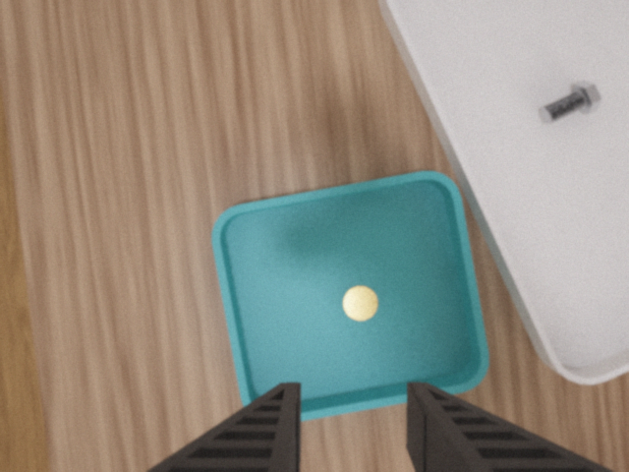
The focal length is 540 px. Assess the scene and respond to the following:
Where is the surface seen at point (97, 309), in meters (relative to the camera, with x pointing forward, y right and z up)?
(0.368, -0.147, -0.050)

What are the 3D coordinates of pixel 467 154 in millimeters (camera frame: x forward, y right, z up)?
(362, 102, 54)

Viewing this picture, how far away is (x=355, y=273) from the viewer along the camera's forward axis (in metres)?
0.364

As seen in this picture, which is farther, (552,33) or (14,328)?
(14,328)

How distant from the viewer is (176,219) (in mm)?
367

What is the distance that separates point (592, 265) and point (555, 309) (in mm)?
38

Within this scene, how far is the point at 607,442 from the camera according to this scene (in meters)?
0.368

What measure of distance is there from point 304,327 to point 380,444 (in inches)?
3.78

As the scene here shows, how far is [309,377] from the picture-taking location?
14.39 inches

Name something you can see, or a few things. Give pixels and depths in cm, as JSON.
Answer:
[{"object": "coin", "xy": [360, 303], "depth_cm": 36.2}, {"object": "bolt", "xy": [574, 102], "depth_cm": 34.6}, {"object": "tray", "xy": [338, 253], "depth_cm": 36.4}]

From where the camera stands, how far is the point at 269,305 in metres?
0.365

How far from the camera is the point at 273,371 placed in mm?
365

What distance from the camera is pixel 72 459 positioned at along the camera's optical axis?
37.1 centimetres

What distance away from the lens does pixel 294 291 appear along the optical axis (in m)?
0.364

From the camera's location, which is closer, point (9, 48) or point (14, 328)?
point (9, 48)

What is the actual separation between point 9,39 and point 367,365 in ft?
1.069

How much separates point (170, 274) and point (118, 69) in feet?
0.469
